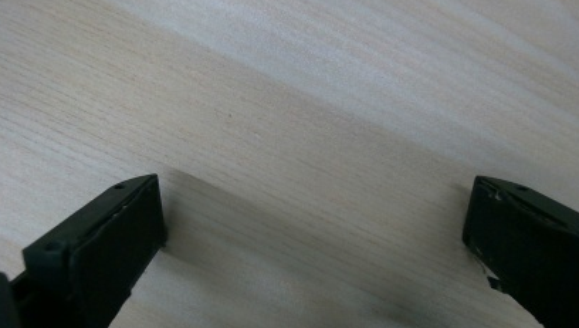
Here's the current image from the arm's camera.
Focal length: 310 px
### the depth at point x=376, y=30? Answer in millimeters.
96 mm.

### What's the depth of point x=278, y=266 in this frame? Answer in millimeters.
95 mm.

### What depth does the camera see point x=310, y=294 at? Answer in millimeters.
95 mm.

